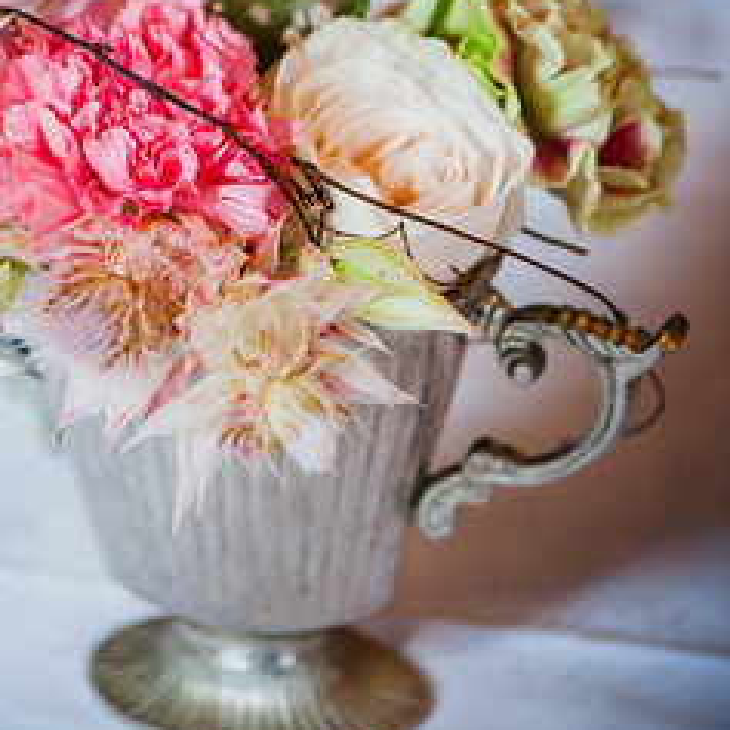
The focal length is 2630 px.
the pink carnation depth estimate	0.575m.
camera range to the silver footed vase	0.648m.
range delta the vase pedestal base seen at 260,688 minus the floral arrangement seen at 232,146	0.100m.
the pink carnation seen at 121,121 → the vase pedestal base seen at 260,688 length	0.182m.
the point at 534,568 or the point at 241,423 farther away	The point at 534,568.
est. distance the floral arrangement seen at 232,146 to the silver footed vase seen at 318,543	0.125m.
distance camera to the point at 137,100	0.580m.
